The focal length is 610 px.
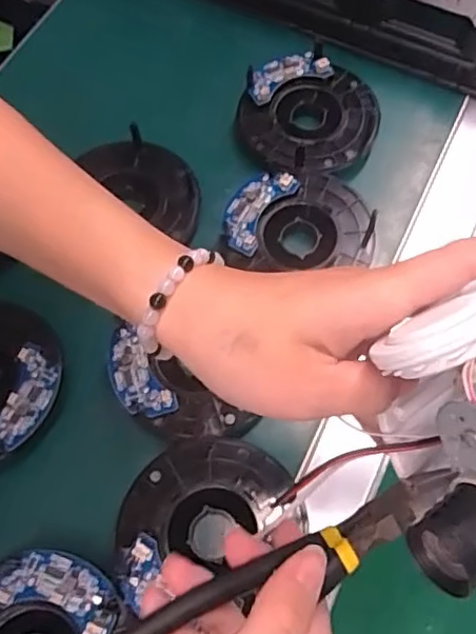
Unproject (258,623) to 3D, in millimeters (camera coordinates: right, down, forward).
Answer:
(7, 91, 185)

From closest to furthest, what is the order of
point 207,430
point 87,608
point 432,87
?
1. point 87,608
2. point 207,430
3. point 432,87

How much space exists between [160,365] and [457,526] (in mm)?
231

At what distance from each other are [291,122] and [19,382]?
0.26 m

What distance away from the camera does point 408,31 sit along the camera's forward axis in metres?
0.45

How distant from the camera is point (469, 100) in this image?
46.4cm

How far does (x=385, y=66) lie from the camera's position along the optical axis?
0.48 metres

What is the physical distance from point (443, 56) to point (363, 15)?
6.9 centimetres

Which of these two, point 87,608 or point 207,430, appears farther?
point 207,430

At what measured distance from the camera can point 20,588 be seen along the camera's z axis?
327mm

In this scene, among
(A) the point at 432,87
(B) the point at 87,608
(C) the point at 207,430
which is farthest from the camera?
(A) the point at 432,87

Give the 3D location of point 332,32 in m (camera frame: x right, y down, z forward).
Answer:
(0.077, -0.230, 0.480)

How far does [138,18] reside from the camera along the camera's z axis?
20.21 inches

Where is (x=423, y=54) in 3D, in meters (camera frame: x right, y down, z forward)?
(0.144, -0.203, 0.458)

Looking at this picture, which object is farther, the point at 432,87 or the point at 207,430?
the point at 432,87

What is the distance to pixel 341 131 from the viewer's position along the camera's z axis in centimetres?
44.0

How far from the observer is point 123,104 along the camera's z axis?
492mm

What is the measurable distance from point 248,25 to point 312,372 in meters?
0.40

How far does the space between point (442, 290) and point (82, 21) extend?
44.8cm

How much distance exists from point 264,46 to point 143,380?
0.28 m

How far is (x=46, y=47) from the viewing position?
0.51 m

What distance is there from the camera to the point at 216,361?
204 millimetres
